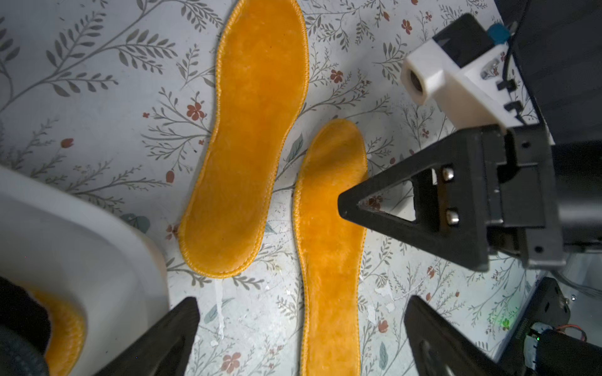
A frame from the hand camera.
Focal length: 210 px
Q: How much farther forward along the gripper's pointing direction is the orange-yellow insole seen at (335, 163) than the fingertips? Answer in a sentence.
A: Only counting the approach direction, the orange-yellow insole seen at (335, 163) is forward of the fingertip plane by 12.2 cm.
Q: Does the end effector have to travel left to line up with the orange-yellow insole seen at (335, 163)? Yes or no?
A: No.
